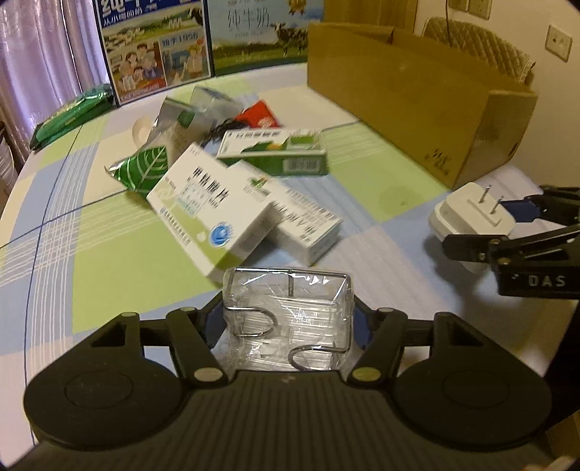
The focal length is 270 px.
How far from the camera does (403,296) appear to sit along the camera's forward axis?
0.192m

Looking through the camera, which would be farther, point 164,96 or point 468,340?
point 164,96

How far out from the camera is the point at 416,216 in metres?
0.247

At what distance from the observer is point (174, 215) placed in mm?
213

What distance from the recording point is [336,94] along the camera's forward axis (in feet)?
1.284

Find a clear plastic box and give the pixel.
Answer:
[290, 308]

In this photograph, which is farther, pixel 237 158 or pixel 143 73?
pixel 143 73

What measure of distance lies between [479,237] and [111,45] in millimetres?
627

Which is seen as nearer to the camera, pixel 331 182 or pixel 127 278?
pixel 127 278

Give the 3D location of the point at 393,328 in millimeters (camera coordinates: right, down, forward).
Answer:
(36, 33, 83)

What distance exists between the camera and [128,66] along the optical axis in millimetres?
399

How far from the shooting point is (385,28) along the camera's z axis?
40.6 cm

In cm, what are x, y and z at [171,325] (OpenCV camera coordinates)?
(-4.1, 3.3, 8.4)

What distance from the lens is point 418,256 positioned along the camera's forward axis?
0.710 ft

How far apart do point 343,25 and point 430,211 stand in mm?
376

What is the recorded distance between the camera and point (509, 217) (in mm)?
162

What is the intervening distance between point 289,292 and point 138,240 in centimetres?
17.3

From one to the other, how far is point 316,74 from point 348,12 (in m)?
0.481
